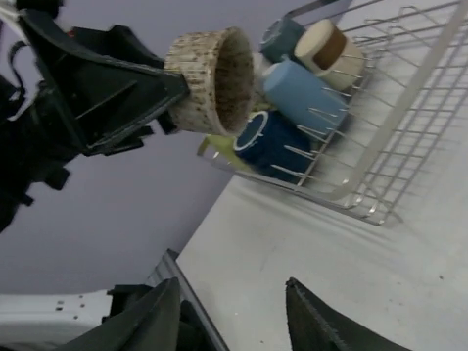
Prompt: Moving the light blue cup located at 293,89 and the speckled cup located at 214,64 only sideways so that one eclipses the other as seen from the camera, which gets eclipsed, the speckled cup located at 214,64 or the light blue cup located at 293,89?
Response: the light blue cup

Prompt: In a left-right mirrored copy of the photo, which side of the light blue cup located at 293,89 is the speckled cup located at 214,64 on, left or right?
Response: right

Prompt: If a grayscale depth render shows close things white and distant things black, which would be blacker, the light blue cup located at 293,89 or the speckled cup located at 214,64?
Response: the light blue cup

Prompt: Going straight to the light blue cup located at 293,89 from the speckled cup located at 214,64, does the wrist move toward the image's right or left side?
Response: right

